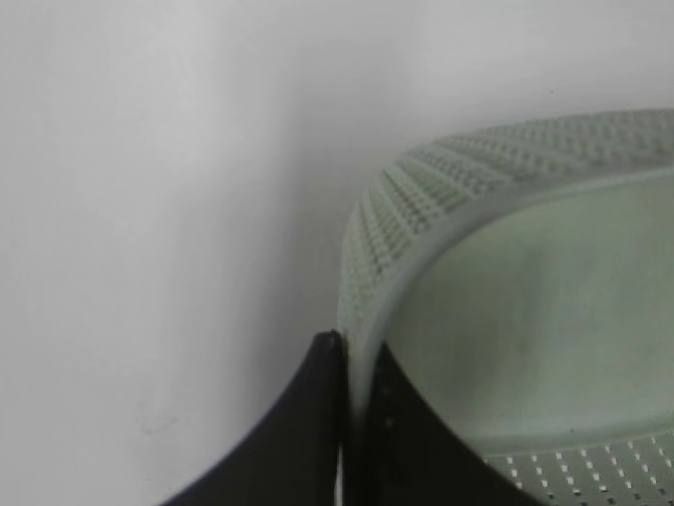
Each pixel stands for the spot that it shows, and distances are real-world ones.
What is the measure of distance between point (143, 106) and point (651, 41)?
215mm

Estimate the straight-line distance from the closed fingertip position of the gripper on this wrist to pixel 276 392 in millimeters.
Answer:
150

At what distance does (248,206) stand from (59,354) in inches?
4.54

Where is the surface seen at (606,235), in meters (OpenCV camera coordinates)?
(0.090, -0.001, 0.177)

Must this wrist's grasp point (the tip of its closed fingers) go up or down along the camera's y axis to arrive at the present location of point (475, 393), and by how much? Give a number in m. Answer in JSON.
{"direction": "down", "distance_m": 0.024}

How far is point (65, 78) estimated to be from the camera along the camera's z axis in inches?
8.29

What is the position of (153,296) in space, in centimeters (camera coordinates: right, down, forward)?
(-8.7, 2.7, 24.0)

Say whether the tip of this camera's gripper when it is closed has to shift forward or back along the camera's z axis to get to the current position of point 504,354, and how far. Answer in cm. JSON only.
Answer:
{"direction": "forward", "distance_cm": 6.7}

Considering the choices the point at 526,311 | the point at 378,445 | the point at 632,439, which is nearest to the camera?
the point at 378,445

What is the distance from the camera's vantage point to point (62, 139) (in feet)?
0.713

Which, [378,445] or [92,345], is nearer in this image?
[378,445]

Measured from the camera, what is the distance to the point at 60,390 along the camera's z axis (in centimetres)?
25.1

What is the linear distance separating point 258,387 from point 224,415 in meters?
0.023

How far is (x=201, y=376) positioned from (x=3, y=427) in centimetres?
10.0

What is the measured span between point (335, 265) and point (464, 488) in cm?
17.9

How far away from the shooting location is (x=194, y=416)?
261 millimetres

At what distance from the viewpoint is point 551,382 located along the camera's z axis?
194mm

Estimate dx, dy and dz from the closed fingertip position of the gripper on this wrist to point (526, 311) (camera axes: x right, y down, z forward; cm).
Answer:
(6.3, -0.7, 6.2)

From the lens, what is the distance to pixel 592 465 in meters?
0.194

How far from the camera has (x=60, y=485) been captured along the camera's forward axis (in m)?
0.267

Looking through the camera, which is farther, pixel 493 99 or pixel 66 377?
pixel 66 377

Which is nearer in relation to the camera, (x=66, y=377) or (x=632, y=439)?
(x=632, y=439)

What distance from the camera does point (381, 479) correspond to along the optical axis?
0.218ft

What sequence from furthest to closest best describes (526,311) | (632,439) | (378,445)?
1. (632,439)
2. (526,311)
3. (378,445)

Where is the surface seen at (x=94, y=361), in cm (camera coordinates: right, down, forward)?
(-11.7, 5.8, 24.8)

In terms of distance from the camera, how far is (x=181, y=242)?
0.234 m

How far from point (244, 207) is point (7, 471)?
18.5 cm
